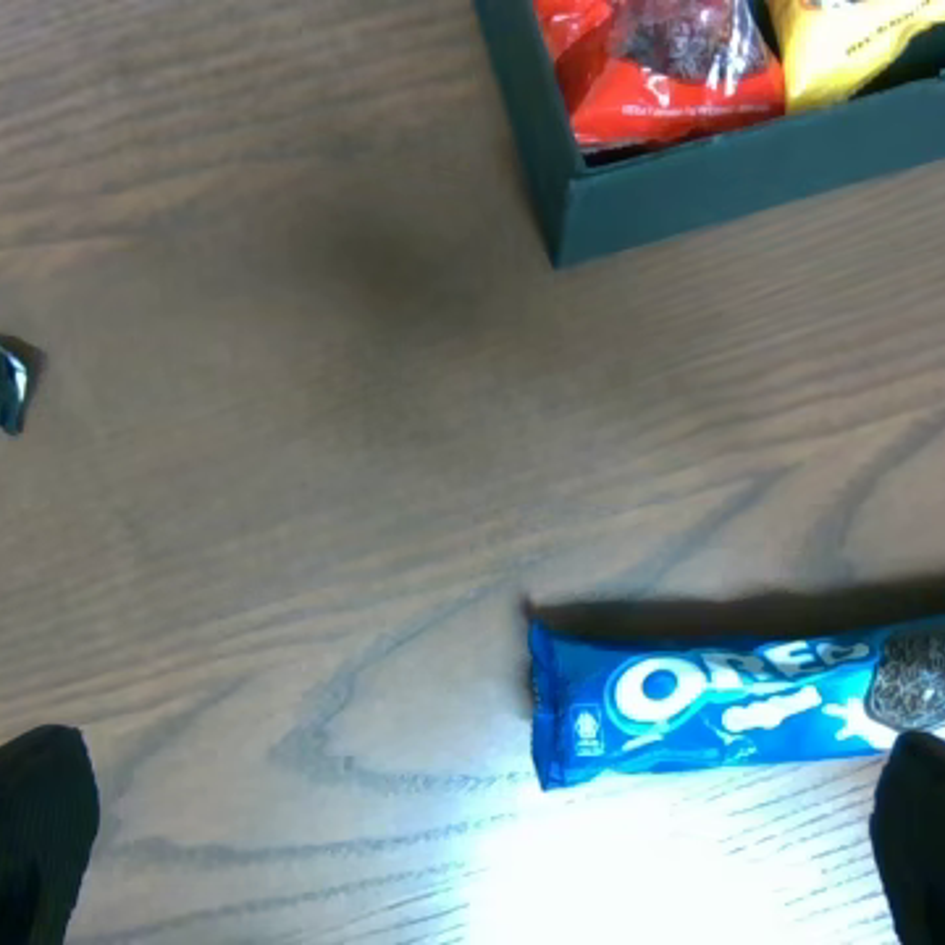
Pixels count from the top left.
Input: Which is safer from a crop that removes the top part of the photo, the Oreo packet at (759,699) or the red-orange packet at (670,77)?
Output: The Oreo packet
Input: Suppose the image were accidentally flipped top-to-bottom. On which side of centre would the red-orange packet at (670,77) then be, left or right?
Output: Right
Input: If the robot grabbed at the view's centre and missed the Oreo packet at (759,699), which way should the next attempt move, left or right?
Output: Right
